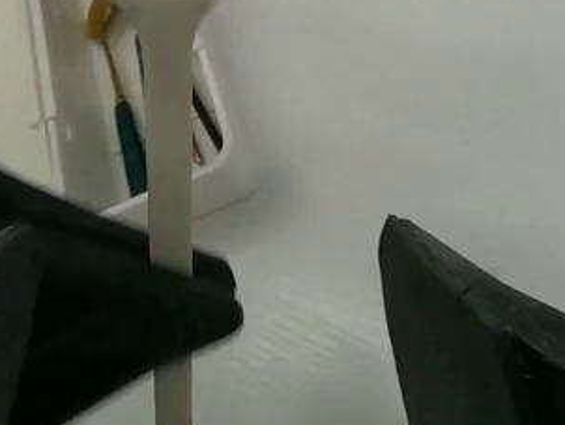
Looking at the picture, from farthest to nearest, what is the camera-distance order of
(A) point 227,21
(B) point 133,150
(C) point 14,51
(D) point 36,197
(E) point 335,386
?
(C) point 14,51 > (A) point 227,21 > (B) point 133,150 > (E) point 335,386 > (D) point 36,197

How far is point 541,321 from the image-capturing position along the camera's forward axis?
0.097 m

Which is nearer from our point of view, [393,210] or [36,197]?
[36,197]

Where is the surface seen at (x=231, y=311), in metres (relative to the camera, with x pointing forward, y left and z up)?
(0.198, 0.014, -0.026)

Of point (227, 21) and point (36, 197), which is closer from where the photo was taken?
point (36, 197)

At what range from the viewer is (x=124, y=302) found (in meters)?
0.184

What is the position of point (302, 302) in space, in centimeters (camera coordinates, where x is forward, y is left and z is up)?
(37.6, -0.9, -4.4)

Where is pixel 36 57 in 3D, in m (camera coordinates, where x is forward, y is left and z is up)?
(0.410, 0.141, 0.089)

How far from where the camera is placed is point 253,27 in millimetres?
446

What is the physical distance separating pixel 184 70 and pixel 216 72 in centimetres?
21.9

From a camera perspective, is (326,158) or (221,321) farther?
(326,158)

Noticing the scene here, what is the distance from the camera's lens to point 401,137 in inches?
15.34

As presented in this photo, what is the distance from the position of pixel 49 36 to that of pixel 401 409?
0.931 feet

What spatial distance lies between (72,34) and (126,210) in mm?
166

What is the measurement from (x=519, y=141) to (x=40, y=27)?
273mm

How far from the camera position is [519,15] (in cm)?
39.2

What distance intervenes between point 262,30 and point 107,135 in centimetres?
11.4

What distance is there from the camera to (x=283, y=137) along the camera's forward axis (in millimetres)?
412

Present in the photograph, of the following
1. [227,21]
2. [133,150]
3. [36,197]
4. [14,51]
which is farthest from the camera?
[14,51]

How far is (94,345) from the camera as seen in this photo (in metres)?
0.184

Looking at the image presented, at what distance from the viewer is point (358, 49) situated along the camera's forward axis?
41.7 cm

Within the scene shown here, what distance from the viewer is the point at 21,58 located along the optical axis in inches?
19.51

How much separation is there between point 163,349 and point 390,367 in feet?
0.595
